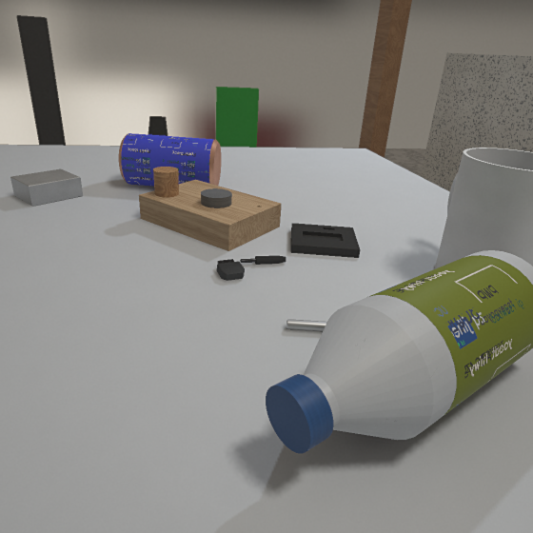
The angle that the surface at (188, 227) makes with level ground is 90°.
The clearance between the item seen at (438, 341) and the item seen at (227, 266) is 132 millimetres.
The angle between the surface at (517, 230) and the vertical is 1°.
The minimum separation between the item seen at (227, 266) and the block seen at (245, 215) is 29 millimetres.
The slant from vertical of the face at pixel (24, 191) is 1°.
